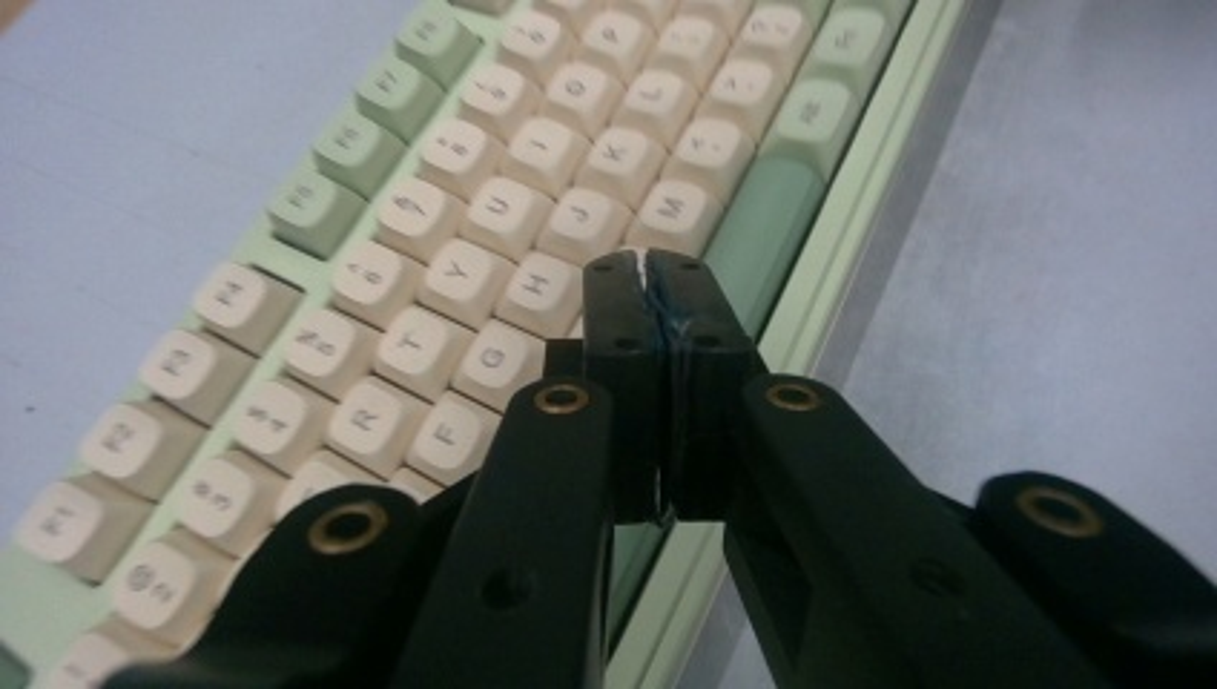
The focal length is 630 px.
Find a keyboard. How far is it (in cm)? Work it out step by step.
Pixel: (434, 288)
Opposite edges: (99, 418), (954, 31)
Size in pixels = sqrt((954 - 99)^2 + (418 - 31)^2) = 939 px
True size: about 22.1 cm
Depth = focal length * true size / size in pixels = 630 * 22.1 / 939 = 14.8 cm
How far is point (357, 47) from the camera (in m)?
0.230
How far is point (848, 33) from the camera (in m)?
0.150
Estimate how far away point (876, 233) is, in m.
0.159
